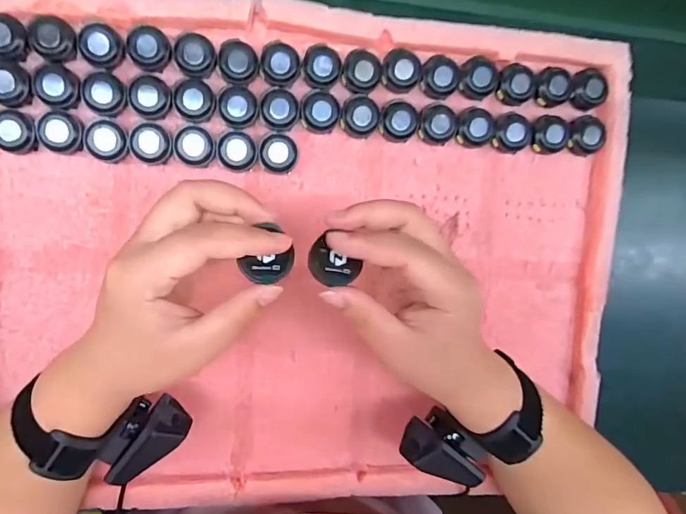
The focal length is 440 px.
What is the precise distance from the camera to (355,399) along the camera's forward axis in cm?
36.0

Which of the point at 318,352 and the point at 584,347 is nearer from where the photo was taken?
the point at 318,352

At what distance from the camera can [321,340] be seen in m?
0.35

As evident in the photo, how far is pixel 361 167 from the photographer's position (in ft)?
1.13

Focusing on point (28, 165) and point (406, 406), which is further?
point (406, 406)

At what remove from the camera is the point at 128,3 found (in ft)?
0.95

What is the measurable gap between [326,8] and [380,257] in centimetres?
20.3

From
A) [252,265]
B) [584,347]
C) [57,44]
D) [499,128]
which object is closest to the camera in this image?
[252,265]

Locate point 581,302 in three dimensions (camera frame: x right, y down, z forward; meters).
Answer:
(0.201, 0.039, 0.388)

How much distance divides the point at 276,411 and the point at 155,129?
0.23 metres

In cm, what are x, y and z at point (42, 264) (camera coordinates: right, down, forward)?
(-21.9, 0.5, 30.2)

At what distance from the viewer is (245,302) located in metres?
0.22

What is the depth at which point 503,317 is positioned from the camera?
0.38 m

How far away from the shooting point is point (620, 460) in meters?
0.34

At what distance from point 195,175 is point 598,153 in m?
0.33

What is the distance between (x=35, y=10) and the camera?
283 mm

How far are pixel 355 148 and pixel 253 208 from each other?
0.14 meters

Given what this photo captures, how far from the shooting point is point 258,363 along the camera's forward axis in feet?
1.11

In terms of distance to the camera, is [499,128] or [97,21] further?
[499,128]

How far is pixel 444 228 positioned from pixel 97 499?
33.8 cm

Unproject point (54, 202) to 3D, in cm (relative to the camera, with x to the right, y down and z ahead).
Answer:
(-20.8, -3.9, 29.9)

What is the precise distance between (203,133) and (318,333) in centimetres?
17.5

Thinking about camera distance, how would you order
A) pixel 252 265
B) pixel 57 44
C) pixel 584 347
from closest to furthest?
pixel 252 265 → pixel 57 44 → pixel 584 347
